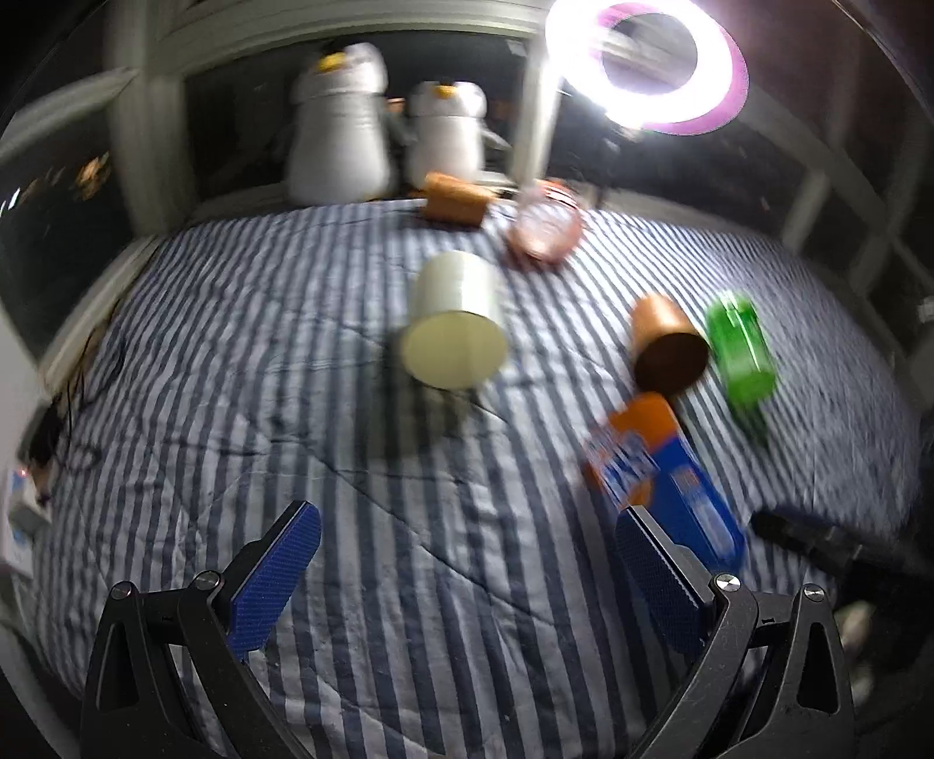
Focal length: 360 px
If a hook dragged the green plastic bottle at (734, 333) horizontally until it lined up with the picture's centre, would it move left or right?
left
Sweeping across the image from its right edge, which of the cream cylindrical cup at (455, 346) or the green plastic bottle at (734, 333) would the gripper draw level with first?
the green plastic bottle
